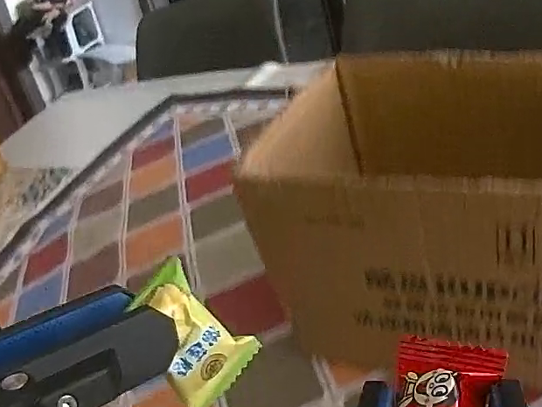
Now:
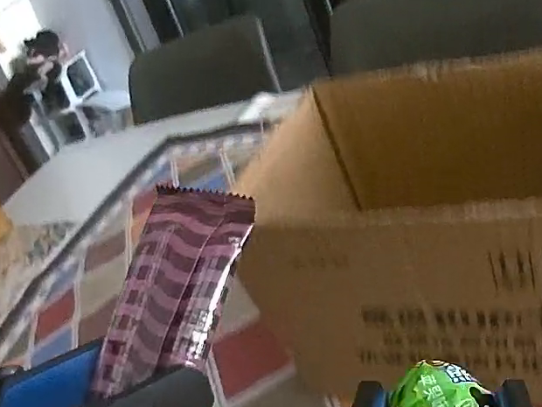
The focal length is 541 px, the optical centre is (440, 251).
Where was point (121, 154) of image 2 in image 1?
[122, 107]
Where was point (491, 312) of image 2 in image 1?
[489, 284]
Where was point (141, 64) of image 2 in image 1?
[150, 21]
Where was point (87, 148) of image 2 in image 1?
[88, 98]
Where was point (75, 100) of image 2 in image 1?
[77, 50]
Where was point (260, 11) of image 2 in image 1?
out of view
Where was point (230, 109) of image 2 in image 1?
[236, 74]
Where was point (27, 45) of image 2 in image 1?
out of view
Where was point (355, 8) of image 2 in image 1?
out of view
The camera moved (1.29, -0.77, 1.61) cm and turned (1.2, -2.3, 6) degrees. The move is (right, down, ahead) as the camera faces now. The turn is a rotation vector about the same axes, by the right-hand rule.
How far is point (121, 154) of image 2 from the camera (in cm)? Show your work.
Match in image 1: (122, 107)
Lens distortion: too large to triangulate
Depth by eye ≈ 82.2 cm
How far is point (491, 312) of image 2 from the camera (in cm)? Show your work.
Match in image 1: (489, 284)
Lens distortion: small
Without the rotation = (489, 284) rotated by (-1.2, 2.3, -6) degrees = (515, 289)
Shift in x = 515 − 491 = 24 px
Pixels from centre = 515 − 440 = 75 px
Depth = (focal length × move right − pixels from centre × move ahead) / shift = (541 × 1.29 − 75 × 1.61) / 24 = (697.89 − 120.75) / 24 = 577.14 / 24 = 24.0 cm
